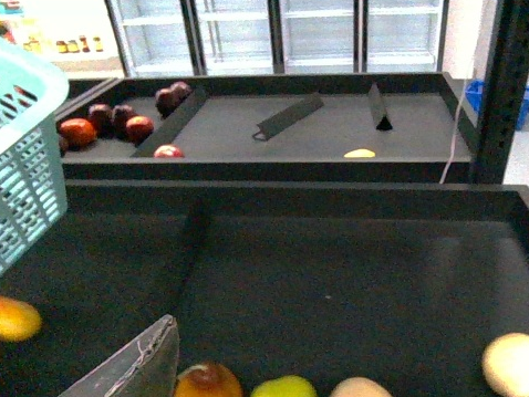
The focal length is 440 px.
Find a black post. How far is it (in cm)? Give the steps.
Position in the image: (515, 65)
Edges: (488, 67), (528, 77)
Apparent size = sqrt((528 - 488)^2 + (77 - 67)^2) = 41 px
True size: about 6.9 cm
Distance = focal length * true size / apparent size = 440 * 6.9 / 41 = 74.0 cm
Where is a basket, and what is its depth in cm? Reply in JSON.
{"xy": [7, 186], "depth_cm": 37.5}
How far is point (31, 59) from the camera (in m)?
0.396
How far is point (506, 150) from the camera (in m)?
0.809
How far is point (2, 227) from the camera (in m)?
0.396
